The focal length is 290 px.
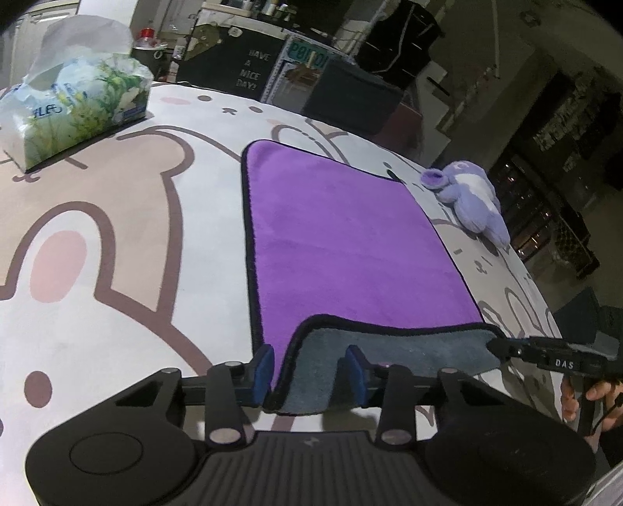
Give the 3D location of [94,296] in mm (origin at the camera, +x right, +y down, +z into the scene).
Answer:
(-136, 8, 146)

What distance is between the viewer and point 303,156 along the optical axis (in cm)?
35.8

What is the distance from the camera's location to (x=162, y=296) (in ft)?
0.559

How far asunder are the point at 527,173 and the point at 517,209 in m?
0.392

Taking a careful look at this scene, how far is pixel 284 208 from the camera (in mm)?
271

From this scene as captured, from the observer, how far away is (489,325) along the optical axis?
11.65 inches

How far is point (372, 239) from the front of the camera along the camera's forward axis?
1.013 ft

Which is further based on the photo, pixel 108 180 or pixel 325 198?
pixel 325 198

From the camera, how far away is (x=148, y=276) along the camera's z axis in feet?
0.568

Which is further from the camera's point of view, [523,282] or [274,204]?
[523,282]

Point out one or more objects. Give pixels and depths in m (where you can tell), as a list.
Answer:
- purple towel [343, 241]: 0.281 m
- tissue pack [78, 101]

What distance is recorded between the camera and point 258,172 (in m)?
0.292

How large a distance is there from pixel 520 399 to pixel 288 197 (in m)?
0.372

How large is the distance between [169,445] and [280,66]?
2.031 meters

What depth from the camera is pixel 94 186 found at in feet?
0.625

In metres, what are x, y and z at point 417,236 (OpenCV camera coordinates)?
(0.143, -0.064, 0.367)

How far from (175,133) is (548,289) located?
2606 millimetres

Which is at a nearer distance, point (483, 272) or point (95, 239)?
point (95, 239)
